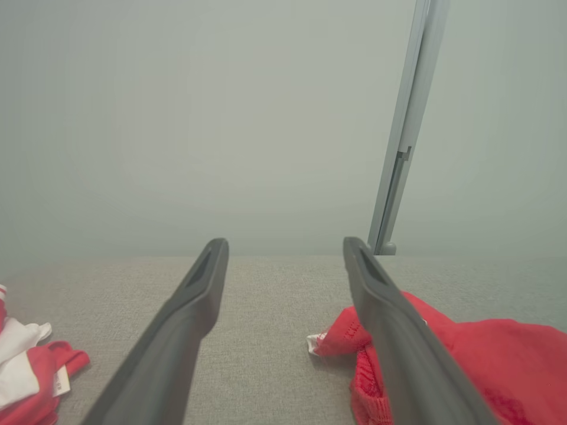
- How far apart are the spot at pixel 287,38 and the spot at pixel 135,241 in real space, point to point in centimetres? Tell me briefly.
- approx 54.9 cm
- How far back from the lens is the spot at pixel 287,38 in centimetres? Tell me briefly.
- Approximately 57.2 cm.
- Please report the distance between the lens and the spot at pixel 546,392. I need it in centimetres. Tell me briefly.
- It's 19.4 cm away.
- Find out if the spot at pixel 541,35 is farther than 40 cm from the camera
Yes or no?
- Yes
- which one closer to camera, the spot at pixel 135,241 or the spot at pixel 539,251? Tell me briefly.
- The spot at pixel 135,241 is closest.
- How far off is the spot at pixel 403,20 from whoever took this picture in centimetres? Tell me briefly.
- Estimated at 58.4 cm.
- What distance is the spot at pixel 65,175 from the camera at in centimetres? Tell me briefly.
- Close to 60.7 cm.
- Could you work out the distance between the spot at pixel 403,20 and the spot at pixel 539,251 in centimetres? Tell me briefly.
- Roughly 80.2 cm in a straight line.
